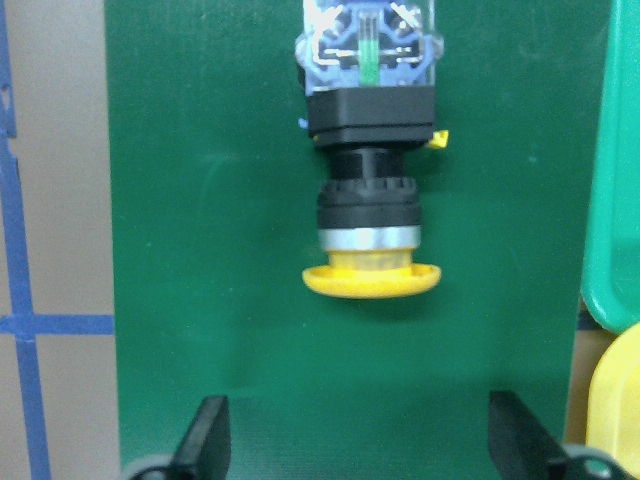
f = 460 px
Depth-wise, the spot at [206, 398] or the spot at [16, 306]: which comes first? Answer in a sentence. The spot at [206, 398] is in front.
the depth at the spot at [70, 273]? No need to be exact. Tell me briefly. Estimated at 9 inches.
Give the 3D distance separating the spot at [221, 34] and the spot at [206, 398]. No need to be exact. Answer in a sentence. The distance is about 4 inches.
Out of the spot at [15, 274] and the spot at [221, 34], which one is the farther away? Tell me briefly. Probably the spot at [15, 274].
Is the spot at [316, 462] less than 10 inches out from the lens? Yes.
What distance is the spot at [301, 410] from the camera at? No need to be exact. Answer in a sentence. The spot at [301, 410] sits about 6 inches away.
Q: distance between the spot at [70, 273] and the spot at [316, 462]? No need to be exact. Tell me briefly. Approximately 6 inches.
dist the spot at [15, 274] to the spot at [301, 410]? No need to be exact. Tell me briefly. 6 inches or so.
